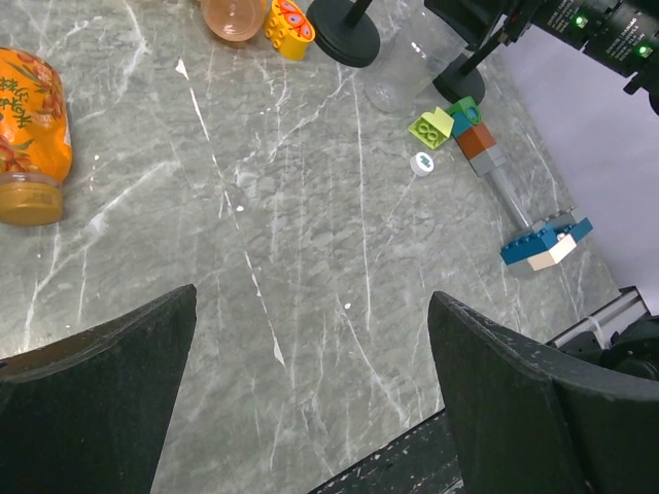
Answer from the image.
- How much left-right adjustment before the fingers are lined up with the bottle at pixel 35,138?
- Left 7.9 inches
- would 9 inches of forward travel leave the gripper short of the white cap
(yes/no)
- Yes
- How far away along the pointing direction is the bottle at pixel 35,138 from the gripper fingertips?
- 6.0 inches
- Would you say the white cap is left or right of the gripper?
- Right
